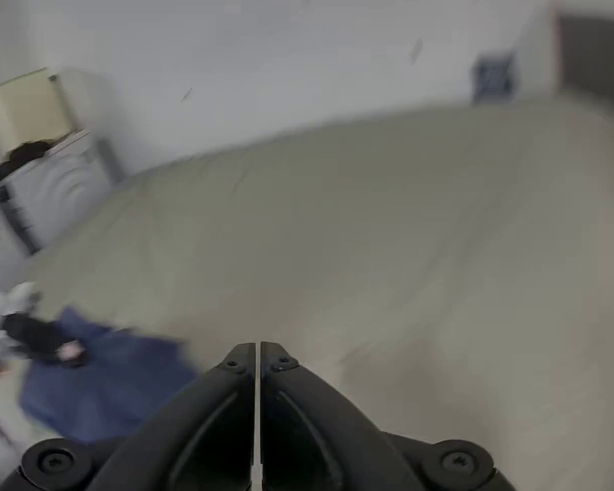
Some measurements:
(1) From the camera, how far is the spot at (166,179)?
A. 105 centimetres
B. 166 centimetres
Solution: A.
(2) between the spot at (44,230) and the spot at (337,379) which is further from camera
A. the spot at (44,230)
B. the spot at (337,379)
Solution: A.
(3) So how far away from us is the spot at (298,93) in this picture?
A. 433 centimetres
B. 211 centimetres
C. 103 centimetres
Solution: C.
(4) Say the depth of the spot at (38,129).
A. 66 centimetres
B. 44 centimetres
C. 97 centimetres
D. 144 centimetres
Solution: C.
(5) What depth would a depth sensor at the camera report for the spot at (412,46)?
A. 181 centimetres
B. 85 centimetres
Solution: B.
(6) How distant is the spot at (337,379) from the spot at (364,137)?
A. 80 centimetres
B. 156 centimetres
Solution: A.
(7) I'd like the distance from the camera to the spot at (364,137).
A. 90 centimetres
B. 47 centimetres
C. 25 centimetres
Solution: A.
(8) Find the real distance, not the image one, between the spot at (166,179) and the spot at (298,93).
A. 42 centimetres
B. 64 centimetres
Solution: B.
